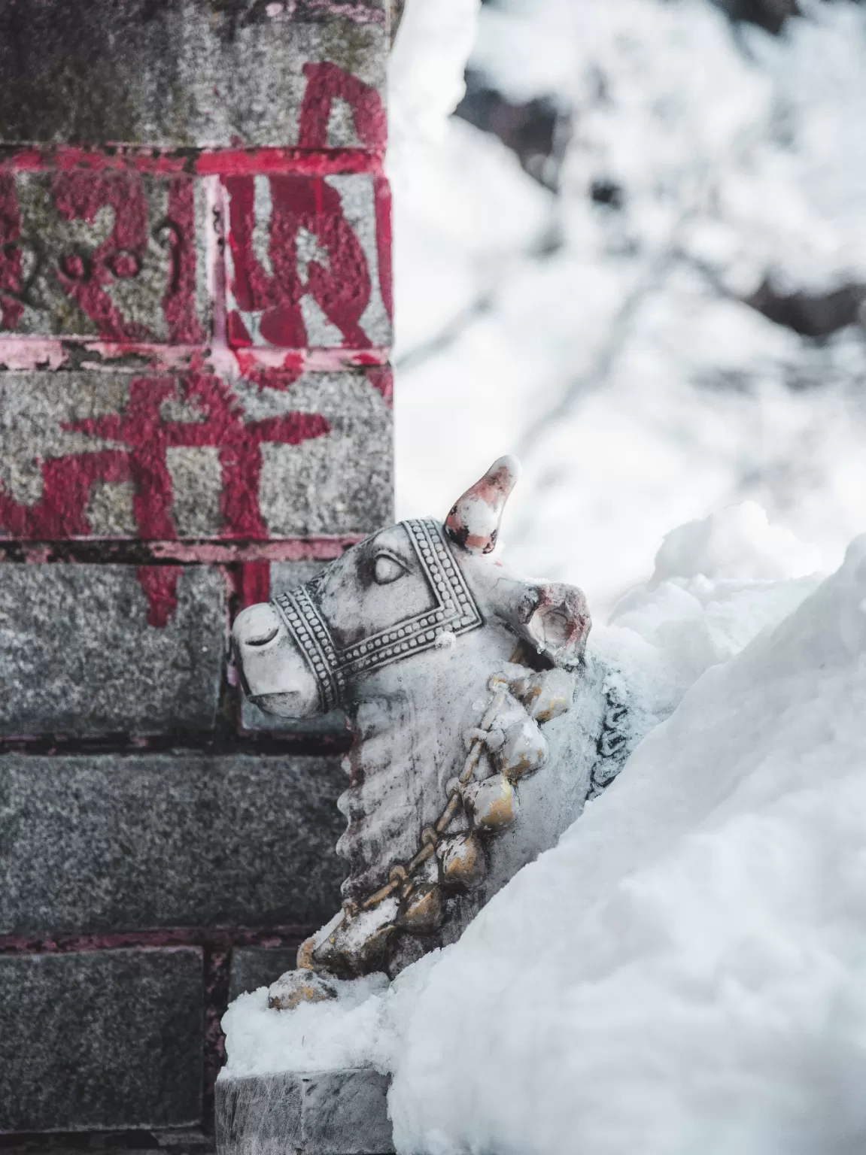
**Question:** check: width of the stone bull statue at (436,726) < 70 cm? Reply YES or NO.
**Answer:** YES

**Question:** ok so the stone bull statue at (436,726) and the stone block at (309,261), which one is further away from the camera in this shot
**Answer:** the stone block

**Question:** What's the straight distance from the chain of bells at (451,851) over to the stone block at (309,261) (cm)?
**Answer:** 68.0 cm

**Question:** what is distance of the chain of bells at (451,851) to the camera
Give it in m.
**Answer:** 1.116 m

